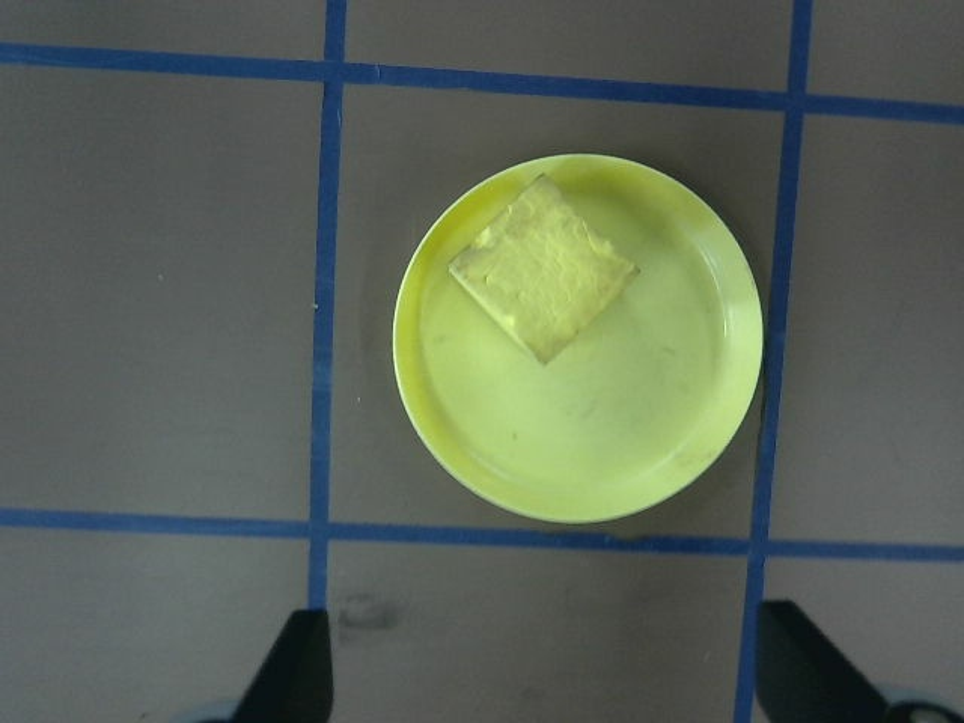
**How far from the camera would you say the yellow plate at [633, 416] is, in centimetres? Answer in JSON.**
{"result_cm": 36}

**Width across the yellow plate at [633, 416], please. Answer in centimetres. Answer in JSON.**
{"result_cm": 18}

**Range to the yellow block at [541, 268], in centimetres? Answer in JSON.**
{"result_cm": 33}

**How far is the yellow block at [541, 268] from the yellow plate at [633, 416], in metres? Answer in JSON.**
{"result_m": 0.09}

